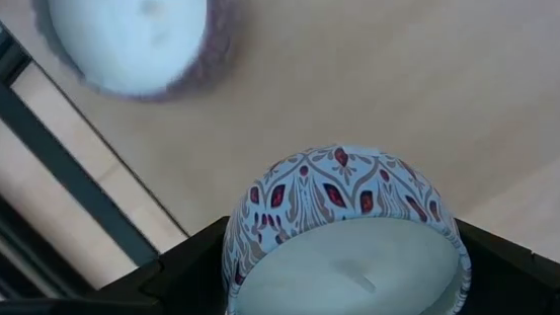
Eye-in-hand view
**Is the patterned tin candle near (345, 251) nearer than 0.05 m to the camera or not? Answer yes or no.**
no

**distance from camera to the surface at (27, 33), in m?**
0.140 m

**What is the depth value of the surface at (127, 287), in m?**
0.063 m

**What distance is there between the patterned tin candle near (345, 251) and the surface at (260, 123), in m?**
0.072 m

